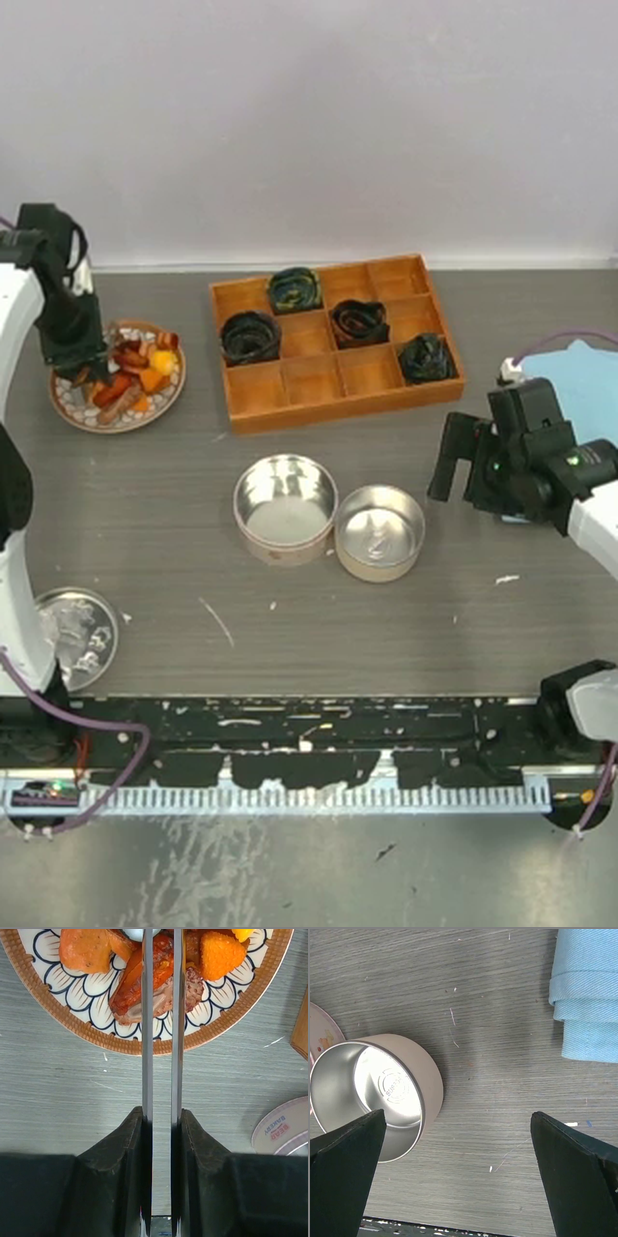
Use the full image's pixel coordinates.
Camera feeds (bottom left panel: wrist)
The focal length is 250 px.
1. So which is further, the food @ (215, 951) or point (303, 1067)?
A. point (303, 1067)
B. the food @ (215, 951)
A
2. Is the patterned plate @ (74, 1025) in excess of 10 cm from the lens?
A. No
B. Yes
B
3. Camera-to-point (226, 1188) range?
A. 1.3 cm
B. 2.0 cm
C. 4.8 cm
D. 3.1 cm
C
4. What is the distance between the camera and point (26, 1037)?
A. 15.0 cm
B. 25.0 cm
B
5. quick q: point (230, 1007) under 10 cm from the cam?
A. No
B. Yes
A
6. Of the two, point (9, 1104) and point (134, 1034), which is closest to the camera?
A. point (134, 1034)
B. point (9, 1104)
A
